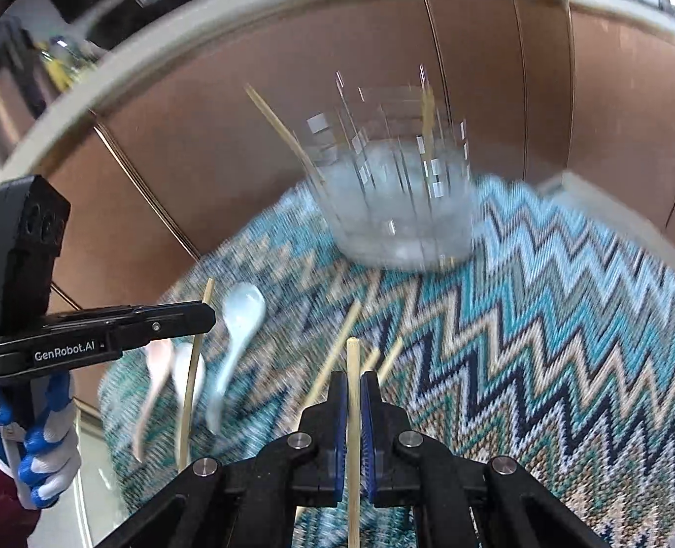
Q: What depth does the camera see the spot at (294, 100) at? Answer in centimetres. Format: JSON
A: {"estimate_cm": 41.2}
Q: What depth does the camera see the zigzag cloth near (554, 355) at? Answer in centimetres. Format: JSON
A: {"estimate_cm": 18.4}
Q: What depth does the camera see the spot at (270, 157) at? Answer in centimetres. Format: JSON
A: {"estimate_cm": 45.6}
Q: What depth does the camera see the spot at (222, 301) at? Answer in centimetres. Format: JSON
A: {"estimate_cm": 34.3}
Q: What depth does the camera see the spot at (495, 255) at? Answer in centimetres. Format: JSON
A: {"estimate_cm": 26.6}
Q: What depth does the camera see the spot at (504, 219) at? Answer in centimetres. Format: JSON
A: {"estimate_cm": 29.1}
